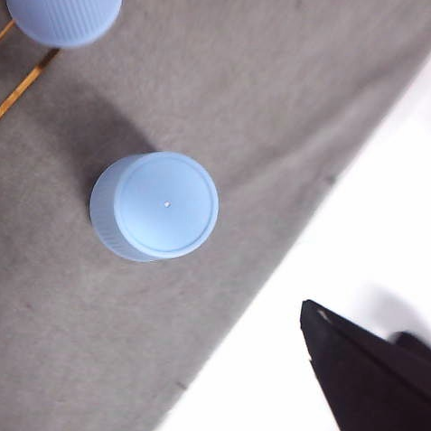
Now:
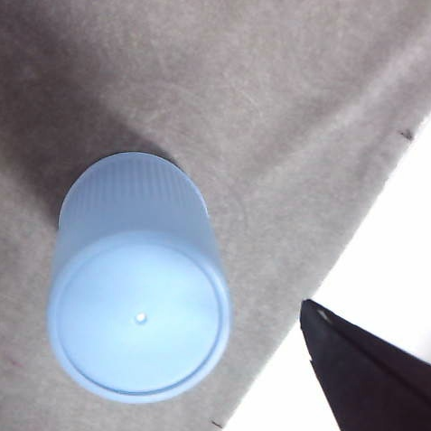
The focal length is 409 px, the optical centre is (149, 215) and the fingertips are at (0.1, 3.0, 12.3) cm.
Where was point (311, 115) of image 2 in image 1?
[268, 156]
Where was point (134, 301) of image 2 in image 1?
[165, 192]
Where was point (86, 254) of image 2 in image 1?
[140, 162]
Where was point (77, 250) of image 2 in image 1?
[134, 160]
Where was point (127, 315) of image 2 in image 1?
[160, 200]
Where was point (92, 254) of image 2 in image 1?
[143, 162]
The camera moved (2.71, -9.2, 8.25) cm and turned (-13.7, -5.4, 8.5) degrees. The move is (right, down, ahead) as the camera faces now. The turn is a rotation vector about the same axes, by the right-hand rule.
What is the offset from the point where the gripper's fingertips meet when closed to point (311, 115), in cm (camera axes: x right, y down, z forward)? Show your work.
In image 1: (268, 156)
Lens distortion: small
Without the rotation = (268, 156) rotated by (13.7, 5.4, -8.5) degrees = (303, 24)
Disparity in y = 24 − 115 = -91 px
Pixels from centre = 24 − 215 = -191 px
Depth = (focal length × move down − pixels from centre × move ahead) / disparity = (409 × (-9.2) − (-191) × 8.25) / (-91) = (-3762.8 − (-1575.75)) / (-91) = -2187.05 / (-91) = 24.0 cm
Right of the camera = (x − centre x) × depth / focal length = (311 − 149) × 24.0 / 409 = 9.5 cm
Down from the camera = (y − centre y) × depth / focal length = (115 − 215) × 24.0 / 409 = -5.9 cm
From the fingertips = (right, down, depth) − fingertips = (9.5, -5.9, 24.0) − (0.1, 3.0, 12.3) = (9.4, -8.9, 11.7) cm
Between the fingers? no
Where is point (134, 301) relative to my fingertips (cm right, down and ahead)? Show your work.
In image 1: (165, 192)
Lens distortion: small
Without the rotation = (165, 192) rotated by (13.7, 5.4, -8.5) degrees = (194, 85)
Disparity in y = 85 − 301 = -216 px
Pixels from centre = 85 − 215 = -130 px
Depth = (focal length × move down − pixels from centre × move ahead) / disparity = (409 × (-9.2) − (-130) × 8.25) / (-216) = (-3762.8 − (-1072.5)) / (-216) = -2690.3 / (-216) = 12.5 cm
Right of the camera = (x − centre x) × depth / focal length = (134 − 149) × 12.5 / 409 = -0.5 cm
Down from the camera = (y − centre y) × depth / focal length = (301 − 215) × 12.5 / 409 = 2.6 cm
From the fingertips = (right, down, depth) − fingertips = (-0.5, 2.6, 12.5) − (0.1, 3.0, 12.3) = (-0.6, -0.4, 0.2) cm
Between the fingers? yes
